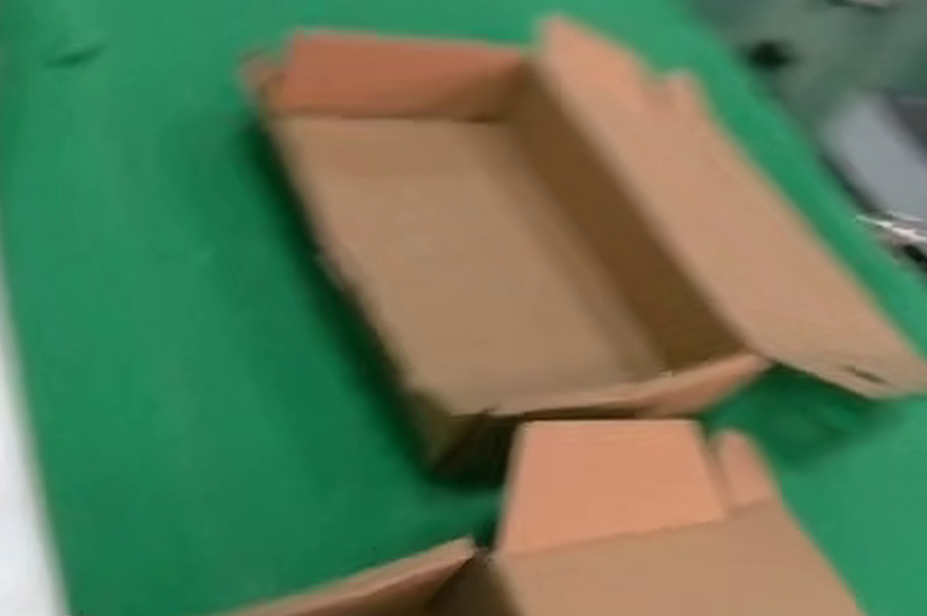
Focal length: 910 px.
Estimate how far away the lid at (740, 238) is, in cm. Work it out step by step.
Physical span ≈ 31.0 cm
Endpoints: (552, 18), (873, 393)
Span in the image = sqrt((873 - 552)^2 + (393 - 18)^2) = 494 px
Depth = focal length * physical span / span in the image = 910 * 31.0 / 494 = 57.1 cm
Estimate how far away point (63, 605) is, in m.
0.315
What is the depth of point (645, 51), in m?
0.768
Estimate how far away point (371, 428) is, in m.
0.410
